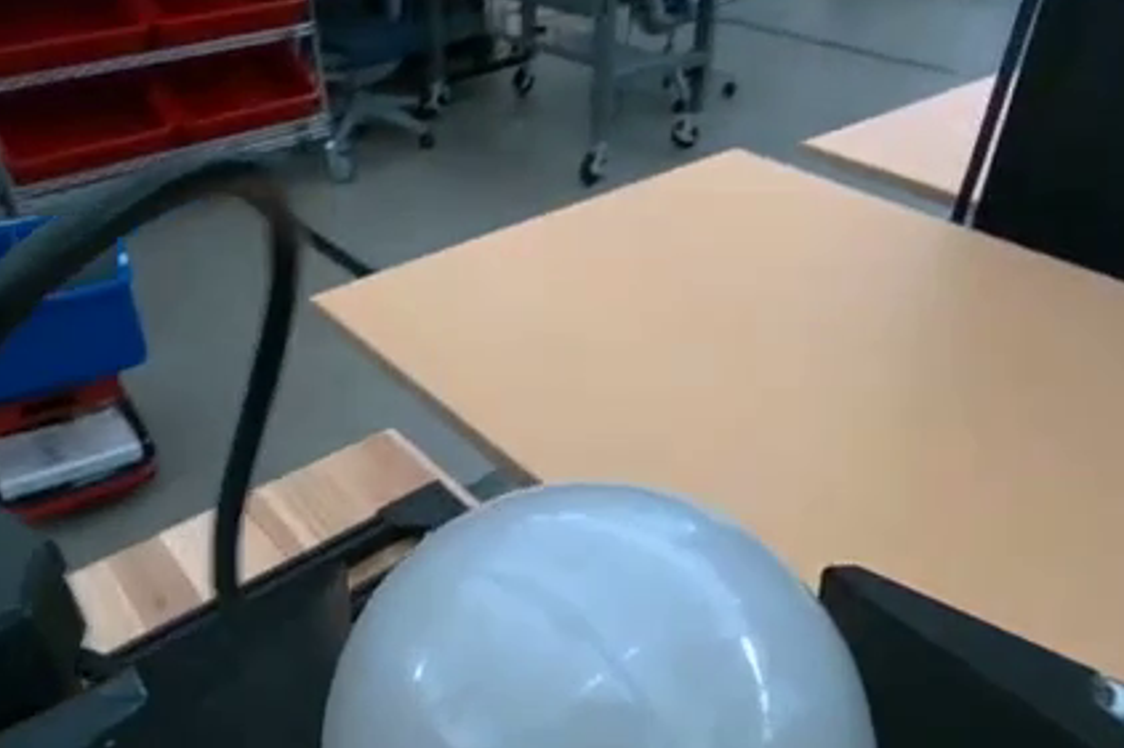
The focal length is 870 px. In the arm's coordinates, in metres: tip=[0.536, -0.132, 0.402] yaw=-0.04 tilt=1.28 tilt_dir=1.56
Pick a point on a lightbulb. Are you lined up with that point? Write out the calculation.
Lightbulb: at (597, 693)
Spot straight below the gripper: below the picture
Offset right in the picture ≈ -0.001 m
Offset up in the picture ≈ -0.026 m (measured in the arm's xy plane; from this camera angle, the point appears above the landing spot)
Picture right, in the arm's axes = (cos(yaw), sin(yaw)) = (cos(-0.04), sin(-0.04)) = (0.999, -0.040)
Picture up, in the arm's axes = (-sin(yaw), cos(yaw)) = (0.040, 0.999)
Move = offset right * picture right + offset up * picture up = -0.001 * (0.999, -0.040) + (-0.026) * (0.040, 0.999) = (-0.002, -0.026) m
New position = tip + move = (0.536, -0.132) + (-0.002, -0.026) = (0.534, -0.158) m
Distance to move = sqrt((-0.002)^2 + (-0.026)^2) = 0.026 m
Lined up (within 0.02 m)? 0.026 >= 0.02, so no
